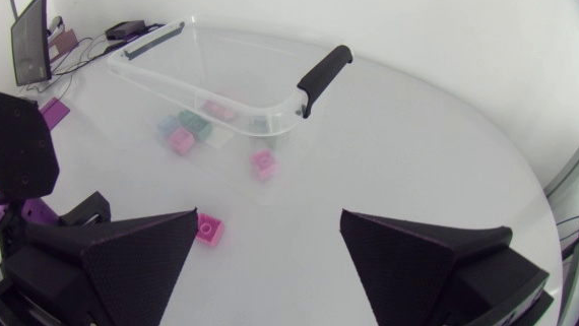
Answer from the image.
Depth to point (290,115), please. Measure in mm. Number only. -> 157
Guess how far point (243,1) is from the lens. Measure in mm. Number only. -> 607
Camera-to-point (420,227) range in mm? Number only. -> 67
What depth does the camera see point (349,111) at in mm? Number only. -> 434
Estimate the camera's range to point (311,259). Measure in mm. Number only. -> 258
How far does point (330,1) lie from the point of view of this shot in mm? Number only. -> 516
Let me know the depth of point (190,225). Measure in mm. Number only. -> 101
